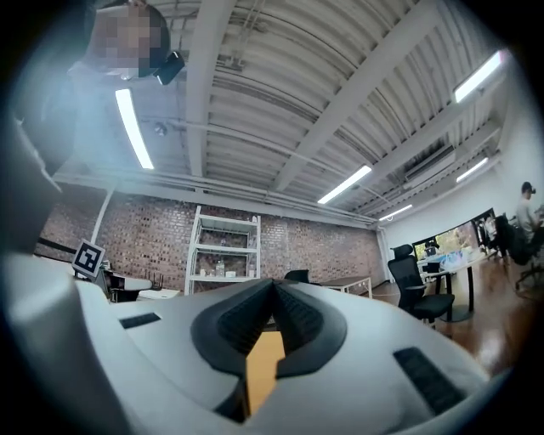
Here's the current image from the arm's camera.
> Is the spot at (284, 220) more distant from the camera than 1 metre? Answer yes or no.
Yes.
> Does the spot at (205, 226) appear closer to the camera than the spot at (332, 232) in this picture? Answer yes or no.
Yes.
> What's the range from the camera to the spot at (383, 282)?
3.79 metres.
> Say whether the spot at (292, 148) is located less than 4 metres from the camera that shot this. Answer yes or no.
Yes.
